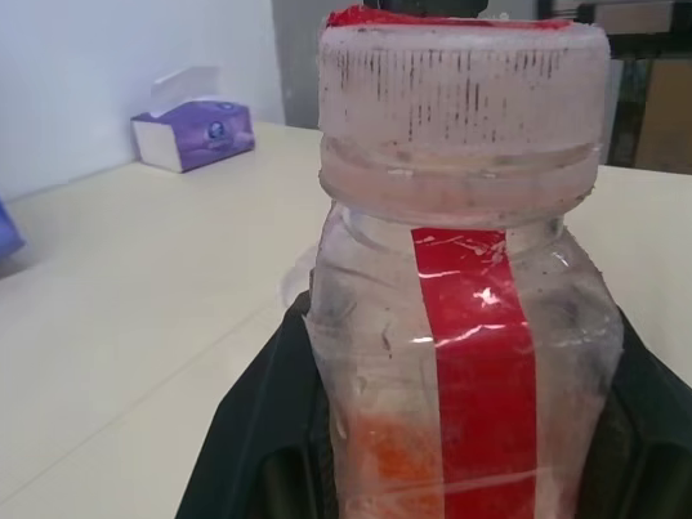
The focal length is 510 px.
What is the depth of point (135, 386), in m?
0.29
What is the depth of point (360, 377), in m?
0.06
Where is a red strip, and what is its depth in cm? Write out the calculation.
Location: (482, 363)
Edge pixels: (439, 387), (535, 376)
Apparent span = sqrt((535 - 439)^2 + (387 - 376)^2) = 97 px
Physical span: about 1.1 cm
Depth = focal length * physical span / apparent span = 510 * 1.1 / 97 = 5.8 cm
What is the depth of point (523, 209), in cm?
6.2
